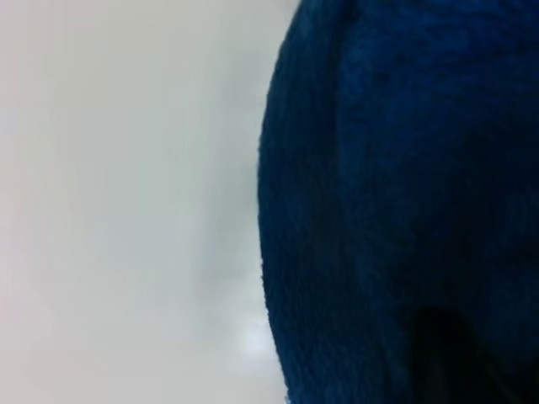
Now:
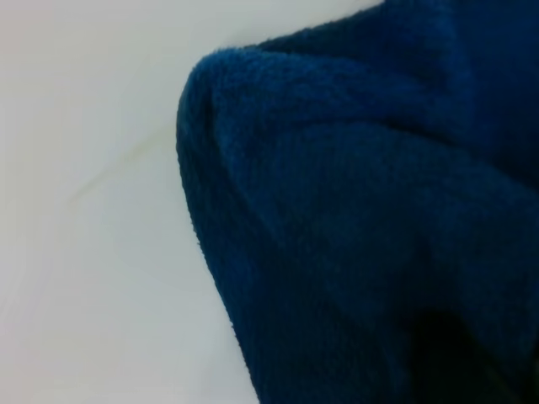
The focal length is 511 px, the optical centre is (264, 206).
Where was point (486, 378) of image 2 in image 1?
on the gripper
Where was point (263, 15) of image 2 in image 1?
out of view
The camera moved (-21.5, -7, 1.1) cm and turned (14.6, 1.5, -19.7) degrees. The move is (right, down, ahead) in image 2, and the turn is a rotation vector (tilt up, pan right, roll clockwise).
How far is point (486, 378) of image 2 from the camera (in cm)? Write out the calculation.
In image 1: it moves with the camera, so can't triangulate
Estimated depth ≈ 9.4 cm
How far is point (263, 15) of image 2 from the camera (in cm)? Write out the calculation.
In image 1: out of view, so can't triangulate
Estimated depth ≈ 13.7 cm
